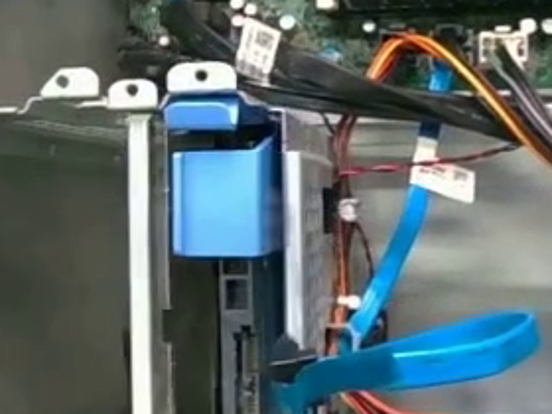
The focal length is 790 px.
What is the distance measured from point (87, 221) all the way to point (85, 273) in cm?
2.0

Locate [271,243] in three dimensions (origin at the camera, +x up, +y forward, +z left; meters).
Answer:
(-0.009, 0.202, 0.001)

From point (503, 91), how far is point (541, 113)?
0.054ft

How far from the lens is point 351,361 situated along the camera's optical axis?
15.6 centimetres

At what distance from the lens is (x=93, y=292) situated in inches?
12.58

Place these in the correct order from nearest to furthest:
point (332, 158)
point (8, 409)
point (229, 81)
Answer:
point (229, 81) → point (8, 409) → point (332, 158)

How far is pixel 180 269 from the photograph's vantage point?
0.203 meters

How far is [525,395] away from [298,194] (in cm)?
18.5

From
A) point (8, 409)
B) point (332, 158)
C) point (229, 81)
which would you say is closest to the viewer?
point (229, 81)

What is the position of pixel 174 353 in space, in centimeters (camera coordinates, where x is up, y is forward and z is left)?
(-3.7, 20.5, 2.5)

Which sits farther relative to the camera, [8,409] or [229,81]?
[8,409]

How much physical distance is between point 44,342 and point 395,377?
6.17 inches

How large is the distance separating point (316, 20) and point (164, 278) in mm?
165

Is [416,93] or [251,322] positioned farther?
[416,93]

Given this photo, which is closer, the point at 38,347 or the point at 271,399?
the point at 271,399

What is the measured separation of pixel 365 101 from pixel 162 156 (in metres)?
0.088

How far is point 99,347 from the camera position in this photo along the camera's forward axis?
323 mm

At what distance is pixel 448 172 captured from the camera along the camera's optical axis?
28.0cm

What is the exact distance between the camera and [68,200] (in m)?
0.301

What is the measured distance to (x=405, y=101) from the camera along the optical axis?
0.264 m

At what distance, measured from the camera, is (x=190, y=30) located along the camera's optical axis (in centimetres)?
28.6

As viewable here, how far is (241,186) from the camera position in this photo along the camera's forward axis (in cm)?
19.5

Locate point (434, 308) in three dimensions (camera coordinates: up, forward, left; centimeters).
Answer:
(-4.5, 34.1, -7.0)
